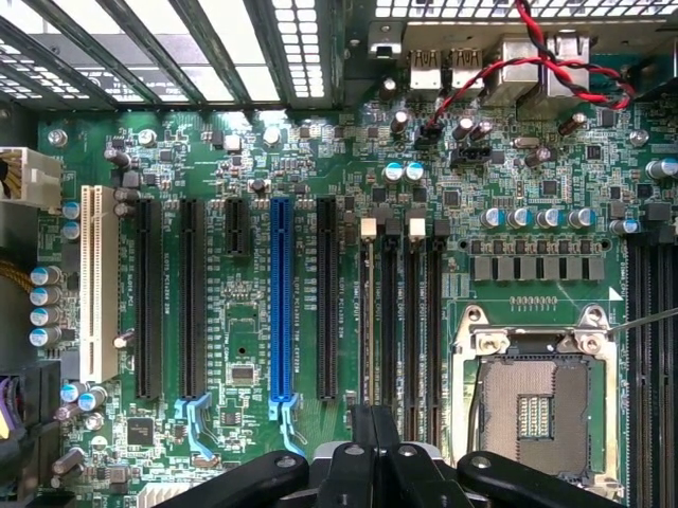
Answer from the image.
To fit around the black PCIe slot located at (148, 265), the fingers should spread 1.2 cm.
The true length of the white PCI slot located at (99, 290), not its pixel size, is 8.6 cm.
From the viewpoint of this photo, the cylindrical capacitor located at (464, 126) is 18.4 cm away.
